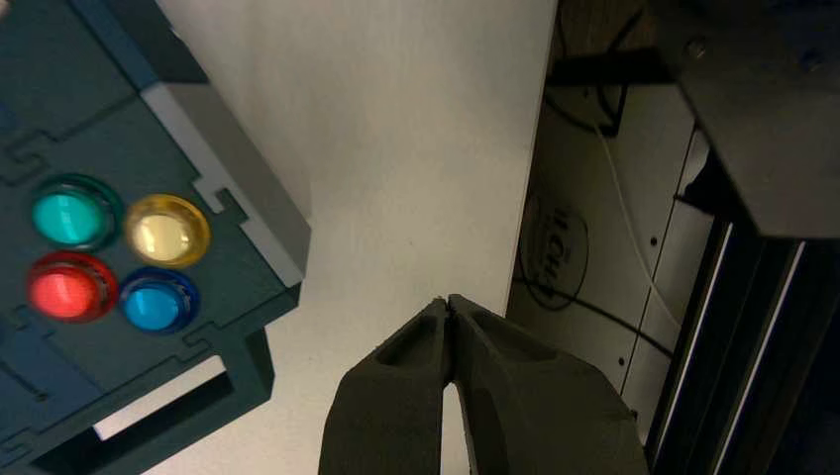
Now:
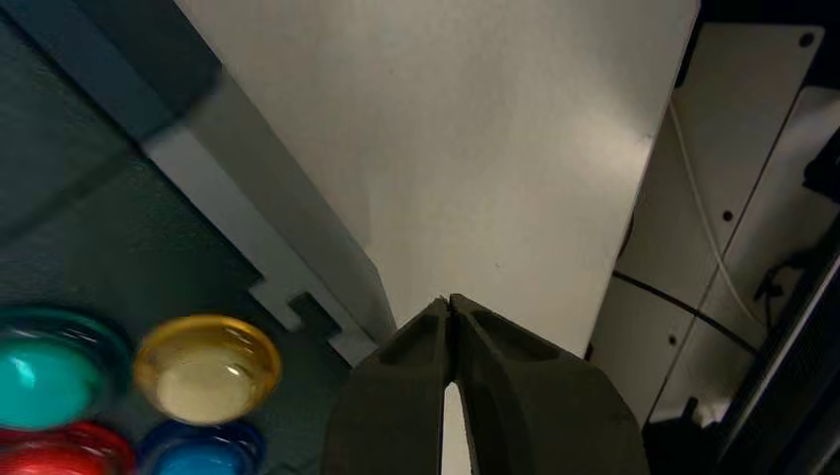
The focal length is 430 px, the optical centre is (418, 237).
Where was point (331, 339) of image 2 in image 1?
[242, 225]
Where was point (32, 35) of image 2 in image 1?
[100, 38]
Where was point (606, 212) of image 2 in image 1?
[499, 207]
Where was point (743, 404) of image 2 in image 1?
[665, 406]
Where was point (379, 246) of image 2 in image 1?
[316, 218]
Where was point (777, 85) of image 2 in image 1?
[678, 131]
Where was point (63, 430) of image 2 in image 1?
[80, 261]
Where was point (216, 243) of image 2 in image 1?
[176, 151]
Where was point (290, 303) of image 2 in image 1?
[215, 193]
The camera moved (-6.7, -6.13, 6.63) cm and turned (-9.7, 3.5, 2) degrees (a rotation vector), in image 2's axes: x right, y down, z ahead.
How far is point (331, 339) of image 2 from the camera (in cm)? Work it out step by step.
Match in image 1: (242, 225)
Lens distortion: small
Without the rotation = (242, 225) rotated by (9.7, -3.5, -2) degrees = (205, 157)
Parallax in y = 157 - 339 = -182 px
Pixels from centre = 157 - 237 = -80 px
Depth = (focal length * move down - pixels from centre * move ahead) / parallax = (430 * (-6.13) - (-80) * 6.63) / (-182) = (-2635.9 - (-530.4)) / (-182) = -2105.5 / (-182) = 11.6 cm
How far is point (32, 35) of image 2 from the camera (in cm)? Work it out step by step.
Match in image 1: (100, 38)
Lens distortion: small
Without the rotation = (100, 38) rotated by (9.7, -3.5, -2) degrees = (12, -59)
Parallax in y = -59 - 35 = -94 px
Pixels from centre = -59 - 237 = -296 px
Depth = (focal length * move down - pixels from centre * move ahead) / parallax = (430 * (-6.13) - (-296) * 6.63) / (-94) = (-2635.9 - (-1962.48)) / (-94) = -673.42 / (-94) = 7.2 cm
